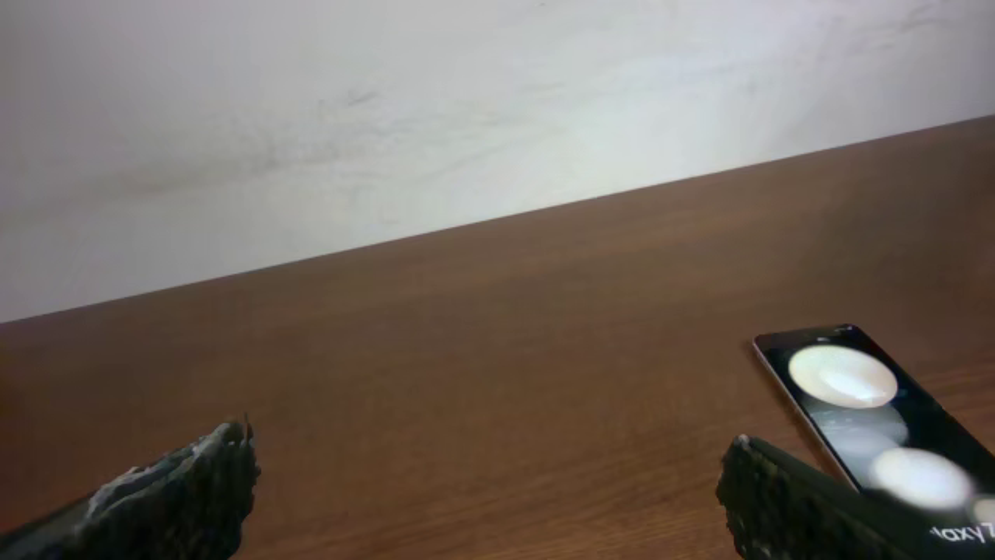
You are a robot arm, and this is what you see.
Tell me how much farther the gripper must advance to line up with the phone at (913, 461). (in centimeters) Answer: around 11.9 centimetres
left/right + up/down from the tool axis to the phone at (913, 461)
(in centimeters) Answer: right: 21.3 centimetres, down: 12.4 centimetres
